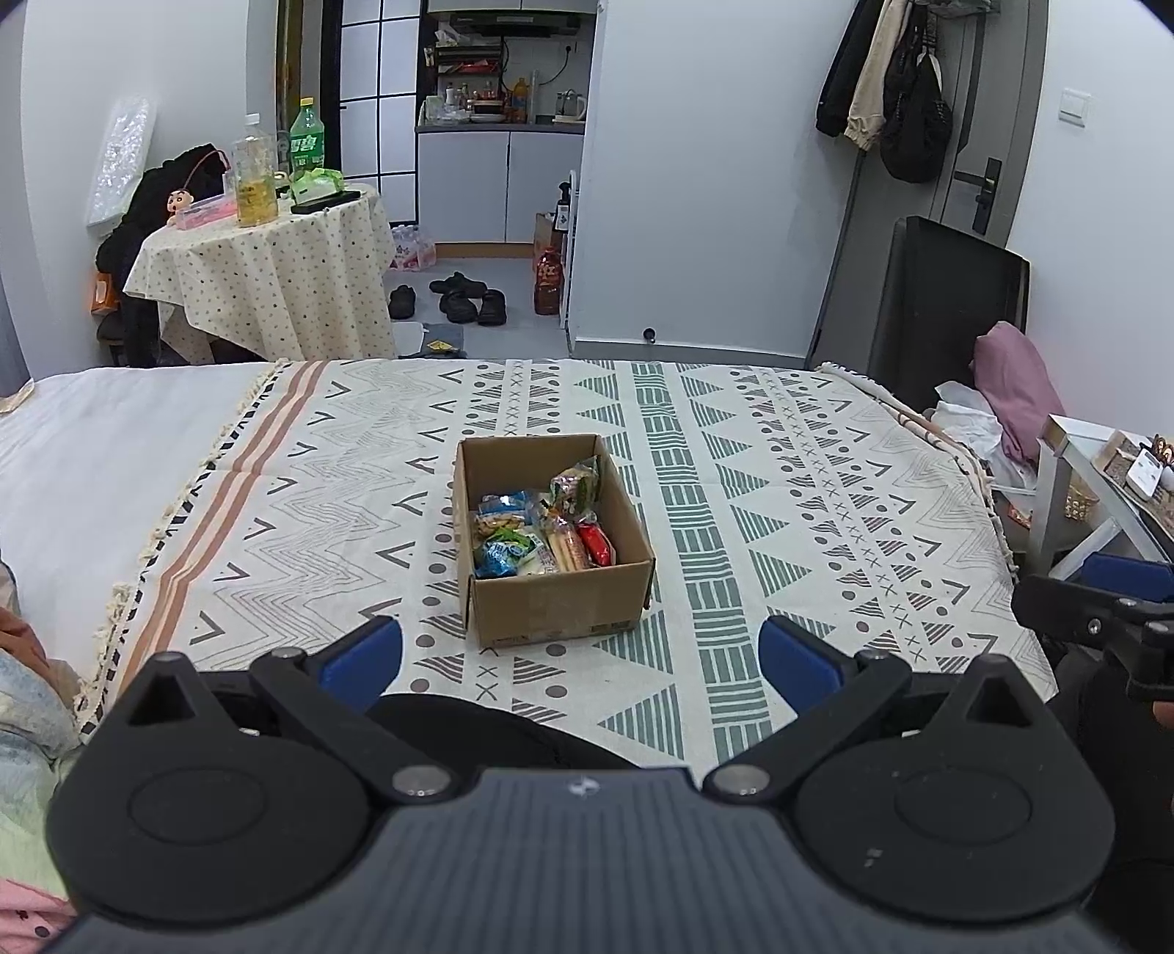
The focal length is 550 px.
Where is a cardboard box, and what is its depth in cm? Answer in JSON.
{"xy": [515, 610], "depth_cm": 43.7}
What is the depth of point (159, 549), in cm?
51.1
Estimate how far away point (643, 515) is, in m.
0.636
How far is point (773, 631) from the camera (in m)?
0.125
